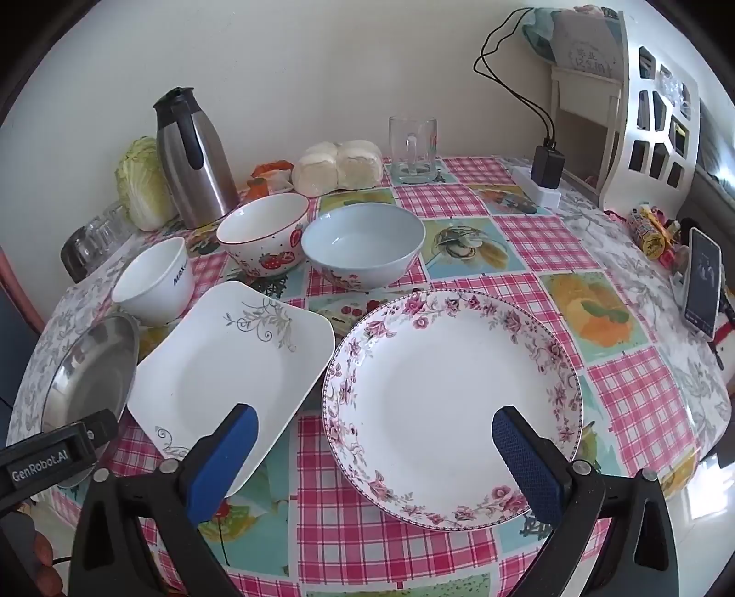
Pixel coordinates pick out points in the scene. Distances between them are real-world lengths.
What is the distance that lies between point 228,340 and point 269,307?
0.052 meters

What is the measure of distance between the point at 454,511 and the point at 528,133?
795 mm

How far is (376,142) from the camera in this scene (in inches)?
21.52

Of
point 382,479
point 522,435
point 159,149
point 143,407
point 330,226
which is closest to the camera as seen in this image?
point 522,435

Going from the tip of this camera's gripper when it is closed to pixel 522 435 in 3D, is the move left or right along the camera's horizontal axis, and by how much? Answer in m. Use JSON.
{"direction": "right", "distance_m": 0.047}

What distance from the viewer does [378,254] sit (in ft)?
0.882

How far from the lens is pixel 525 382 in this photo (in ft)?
0.621

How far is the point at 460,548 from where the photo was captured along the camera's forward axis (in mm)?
124

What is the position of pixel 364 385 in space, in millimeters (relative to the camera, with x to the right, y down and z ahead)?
(-6, 44, 200)

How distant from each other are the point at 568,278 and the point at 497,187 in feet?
0.798

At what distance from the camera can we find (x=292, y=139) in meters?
0.514

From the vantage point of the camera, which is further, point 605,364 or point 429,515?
point 605,364

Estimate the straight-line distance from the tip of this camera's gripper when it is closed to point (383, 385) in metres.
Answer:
0.073

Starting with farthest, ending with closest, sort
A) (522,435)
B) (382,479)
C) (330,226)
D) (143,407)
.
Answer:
(330,226)
(143,407)
(382,479)
(522,435)

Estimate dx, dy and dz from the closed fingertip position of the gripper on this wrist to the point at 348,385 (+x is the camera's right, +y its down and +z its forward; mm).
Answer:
(-18, 7, 65)

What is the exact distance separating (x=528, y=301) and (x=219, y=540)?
0.332 metres

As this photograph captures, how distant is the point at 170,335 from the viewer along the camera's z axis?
22.3 cm

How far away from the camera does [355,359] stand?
0.204 meters

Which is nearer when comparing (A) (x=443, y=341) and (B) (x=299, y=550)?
(B) (x=299, y=550)

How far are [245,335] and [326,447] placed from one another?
129mm

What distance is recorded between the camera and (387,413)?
0.618 ft

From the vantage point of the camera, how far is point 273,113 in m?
0.458

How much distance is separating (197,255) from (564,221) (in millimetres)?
569

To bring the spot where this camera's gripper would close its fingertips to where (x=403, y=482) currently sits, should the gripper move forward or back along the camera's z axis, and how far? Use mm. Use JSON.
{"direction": "forward", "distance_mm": 24}

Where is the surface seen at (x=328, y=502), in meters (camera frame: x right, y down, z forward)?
(-0.029, 0.115, 0.154)

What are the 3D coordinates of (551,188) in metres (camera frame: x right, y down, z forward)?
(0.298, -0.225, 0.362)

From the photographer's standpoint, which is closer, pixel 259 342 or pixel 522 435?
pixel 522 435
